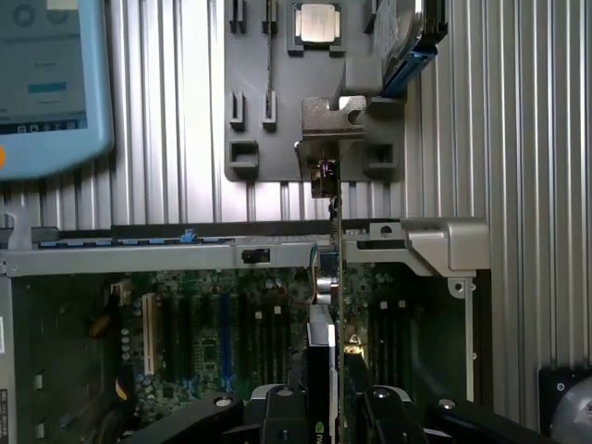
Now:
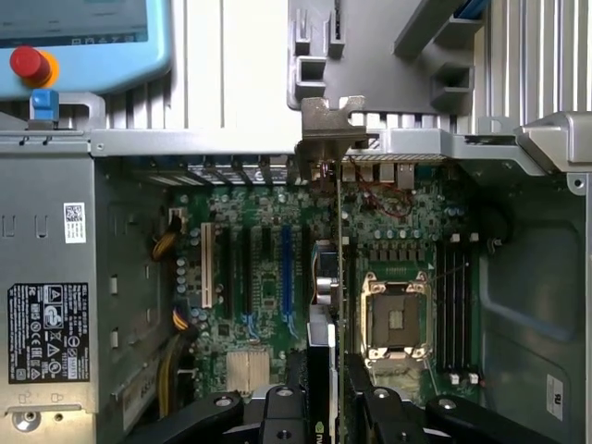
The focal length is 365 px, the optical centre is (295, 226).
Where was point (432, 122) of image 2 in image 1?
[366, 188]
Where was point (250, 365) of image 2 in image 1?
hidden
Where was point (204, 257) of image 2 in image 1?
[146, 327]
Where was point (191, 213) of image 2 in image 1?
[135, 284]
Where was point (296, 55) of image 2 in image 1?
[232, 132]
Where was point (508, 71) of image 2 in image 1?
[439, 138]
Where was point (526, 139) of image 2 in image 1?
[411, 246]
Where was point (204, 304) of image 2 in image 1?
[147, 371]
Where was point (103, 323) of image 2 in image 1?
[24, 422]
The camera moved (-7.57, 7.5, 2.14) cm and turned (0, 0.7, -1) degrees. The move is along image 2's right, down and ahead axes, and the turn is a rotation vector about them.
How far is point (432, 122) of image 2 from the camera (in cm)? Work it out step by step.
Same point in image 1: (366, 188)
Lens distortion: small
With the camera's turn undone = (366, 188) rotated by (0, -0.7, 1) degrees = (362, 189)
Disparity in x = 362 − 432 = -70 px
Pixels from centre = 362 − 295 = 67 px
Depth = (focal length × move right − pixels from centre × move ahead) / disparity = (365 × (-7.57) − 67 × 2.14) / (-70) = (-2763.05 − 143.38) / (-70) = -2906.43 / (-70) = 41.5 cm
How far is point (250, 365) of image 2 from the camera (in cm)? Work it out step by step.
Same point in image 1: hidden, so can't triangulate
Depth by eye ≈ 37.6 cm
